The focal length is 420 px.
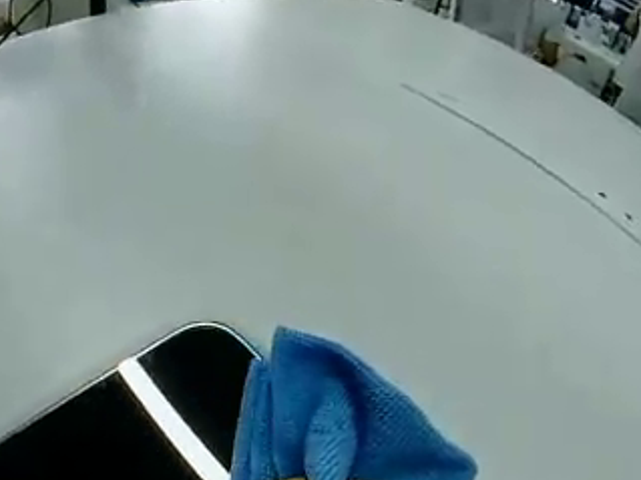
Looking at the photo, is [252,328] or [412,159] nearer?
[252,328]

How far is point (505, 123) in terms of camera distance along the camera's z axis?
412 millimetres

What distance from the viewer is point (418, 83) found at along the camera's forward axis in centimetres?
44.4

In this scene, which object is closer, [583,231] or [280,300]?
[280,300]

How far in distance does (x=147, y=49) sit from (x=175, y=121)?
0.20m

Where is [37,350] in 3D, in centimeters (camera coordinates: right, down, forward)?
(-11.4, 4.1, 13.6)

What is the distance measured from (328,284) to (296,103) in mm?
196

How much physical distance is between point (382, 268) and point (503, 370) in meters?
0.08

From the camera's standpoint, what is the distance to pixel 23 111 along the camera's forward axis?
277mm

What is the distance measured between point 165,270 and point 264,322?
0.05 m

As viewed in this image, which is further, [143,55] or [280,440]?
[143,55]

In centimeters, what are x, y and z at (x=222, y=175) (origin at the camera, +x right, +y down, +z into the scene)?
(-5.7, -3.9, 24.1)

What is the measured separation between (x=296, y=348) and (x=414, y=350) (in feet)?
0.20

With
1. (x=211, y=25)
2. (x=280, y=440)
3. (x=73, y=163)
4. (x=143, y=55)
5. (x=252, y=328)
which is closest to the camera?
(x=280, y=440)

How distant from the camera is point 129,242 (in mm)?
189

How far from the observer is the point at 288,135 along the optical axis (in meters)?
0.29

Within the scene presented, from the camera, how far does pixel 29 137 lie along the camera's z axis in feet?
0.81

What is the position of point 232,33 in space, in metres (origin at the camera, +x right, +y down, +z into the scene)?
(-0.108, -0.265, 0.480)

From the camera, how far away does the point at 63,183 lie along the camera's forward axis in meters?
0.21

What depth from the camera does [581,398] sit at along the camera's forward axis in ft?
0.55

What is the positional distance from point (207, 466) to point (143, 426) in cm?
2.6

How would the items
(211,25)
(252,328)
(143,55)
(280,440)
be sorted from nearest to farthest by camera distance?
(280,440)
(252,328)
(143,55)
(211,25)

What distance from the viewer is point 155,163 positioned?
241mm
